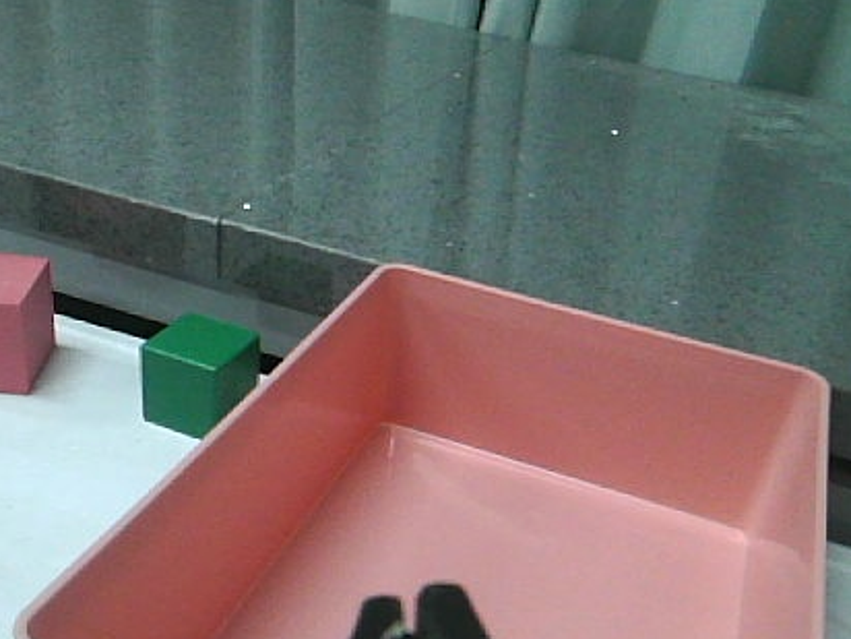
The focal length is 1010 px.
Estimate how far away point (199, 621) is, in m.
0.42
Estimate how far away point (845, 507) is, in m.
0.56
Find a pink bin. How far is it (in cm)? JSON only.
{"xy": [616, 480], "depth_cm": 56.4}
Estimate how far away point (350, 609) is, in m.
0.46
